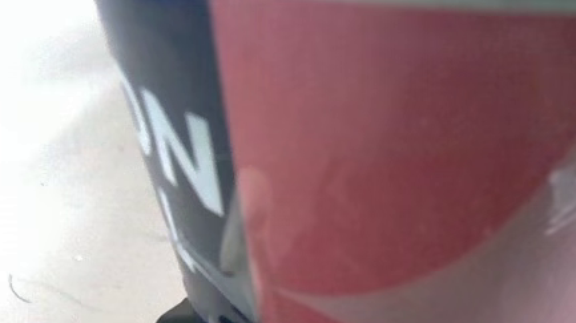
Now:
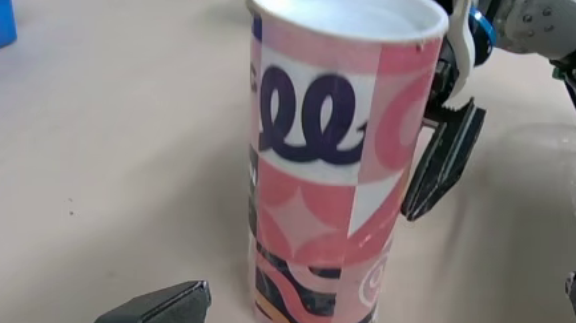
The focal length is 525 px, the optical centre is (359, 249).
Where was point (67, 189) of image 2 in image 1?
out of view
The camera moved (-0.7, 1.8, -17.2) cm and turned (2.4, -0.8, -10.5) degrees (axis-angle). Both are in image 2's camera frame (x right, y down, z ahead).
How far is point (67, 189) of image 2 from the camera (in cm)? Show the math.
Same point in image 1: out of view, so can't triangulate
Estimated depth ≈ 30.5 cm
